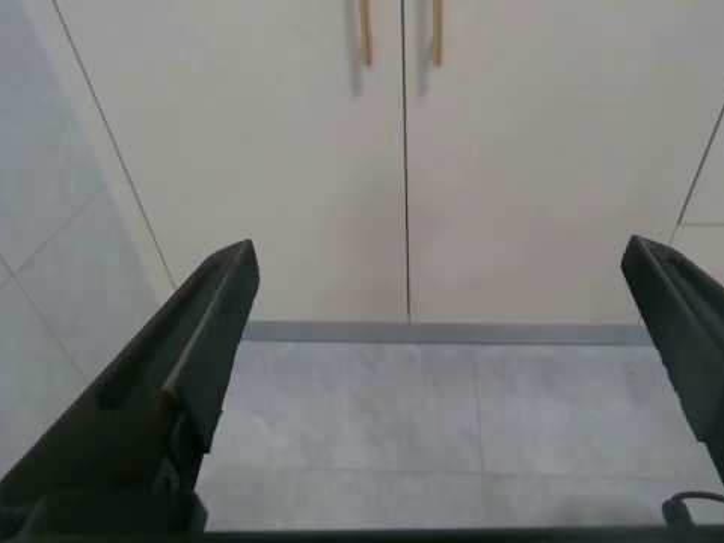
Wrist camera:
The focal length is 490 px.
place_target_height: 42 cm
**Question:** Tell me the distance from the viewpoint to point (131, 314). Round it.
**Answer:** 82cm.

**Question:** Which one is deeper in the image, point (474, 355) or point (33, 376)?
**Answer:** Point (474, 355).

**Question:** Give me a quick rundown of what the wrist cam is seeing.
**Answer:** The camera faces a pair of closed, pale cabinet doors with slim gold-toned handles, above a grey tiled floor. Two dark gripper fingers come in from the left and right, spread wide with nothing between them. A grey tiled surface also shows on the left.

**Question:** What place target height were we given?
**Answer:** The place target height given is 42 cm.

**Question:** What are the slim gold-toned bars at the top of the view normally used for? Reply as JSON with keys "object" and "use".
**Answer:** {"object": "cabinet door handles", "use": "pulling the doors open and closed"}

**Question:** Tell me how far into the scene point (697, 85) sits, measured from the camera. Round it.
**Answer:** 59cm.

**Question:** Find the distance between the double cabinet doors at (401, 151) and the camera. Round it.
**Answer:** 69cm.

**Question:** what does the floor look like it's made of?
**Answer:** Grey stone-look tile

